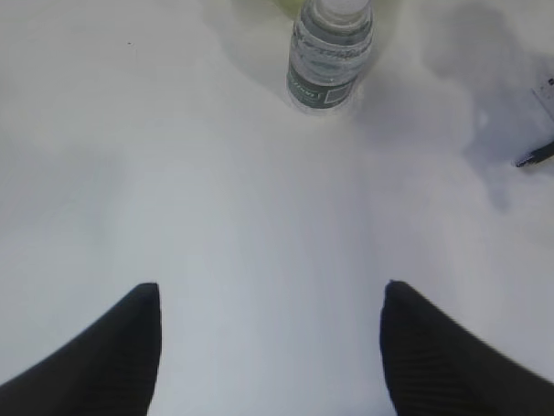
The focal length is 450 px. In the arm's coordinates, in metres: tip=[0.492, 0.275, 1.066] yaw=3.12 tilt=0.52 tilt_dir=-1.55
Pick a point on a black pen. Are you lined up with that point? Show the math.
Black pen: at (530, 160)
Where the gripper would land: (272, 279)
Offset right in the image ≈ 0.234 m
Offset up in the image ≈ 0.111 m
Image right, in the arm's axes = (cos(yaw), sin(yaw)) = (cos(3.12), sin(3.12)) = (-1.000, 0.022)
Image up, in the arm's axes = (-sin(yaw), cos(yaw)) = (-0.022, -1.000)
Move = offset right * image right + offset up * image up = 0.234 * (-1.000, 0.022) + 0.111 * (-0.022, -1.000) = (-0.236, -0.106) m
Target = tip + move = (0.492, 0.275) + (-0.236, -0.106) = (0.256, 0.169) m
Distance to move = sqrt((-0.236)^2 + (-0.106)^2) = 0.259 m
Lined up (within 0.02 m)? 0.259 >= 0.02, so no
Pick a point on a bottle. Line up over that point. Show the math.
Bottle: at (333, 26)
Where the gripper would land: (272, 279)
Offset right in the image ≈ 0.037 m
Offset up in the image ≈ 0.165 m
Image right, in the arm's axes = (cos(yaw), sin(yaw)) = (cos(3.12), sin(3.12)) = (-1.000, 0.022)
Image up, in the arm's axes = (-sin(yaw), cos(yaw)) = (-0.022, -1.000)
Move = offset right * image right + offset up * image up = 0.037 * (-1.000, 0.022) + 0.165 * (-0.022, -1.000) = (-0.041, -0.164) m
Target = tip + move = (0.492, 0.275) + (-0.041, -0.164) = (0.451, 0.111) m
Distance to move = sqrt((-0.041)^2 + (-0.164)^2) = 0.169 m
Already lined up (within 0.02 m)? 0.169 >= 0.02, so no
